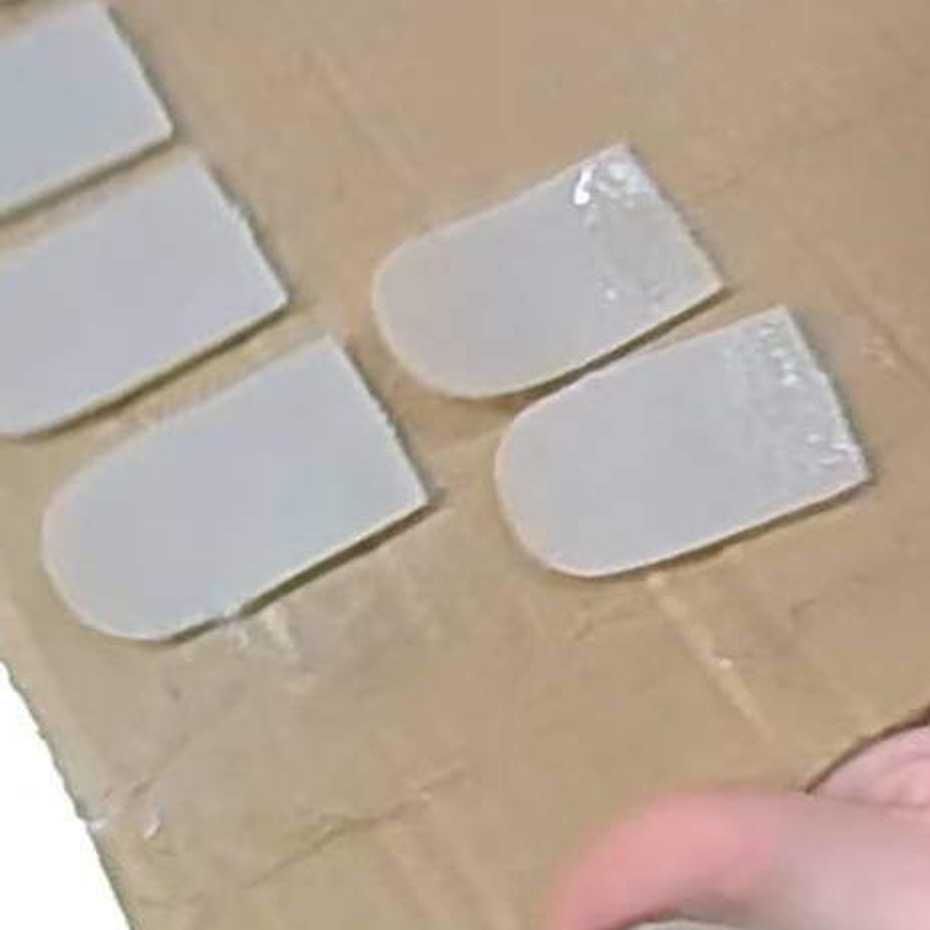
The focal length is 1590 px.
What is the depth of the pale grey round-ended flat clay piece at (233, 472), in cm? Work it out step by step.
Edges: (62, 601), (386, 413)
True span ~ 5.6 cm
Span in pixels = sqrt((386 - 62)**2 + (601 - 413)**2) = 375 px
Distance = focal length * true span / span in pixels = 1590 * 5.6 / 375 = 23.7 cm
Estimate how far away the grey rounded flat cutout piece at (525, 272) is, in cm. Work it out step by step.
Edges: (390, 354), (685, 219)
True span ~ 5.2 cm
Span in pixels = sqrt((685 - 390)**2 + (354 - 219)**2) = 324 px
Distance = focal length * true span / span in pixels = 1590 * 5.2 / 324 = 25.5 cm
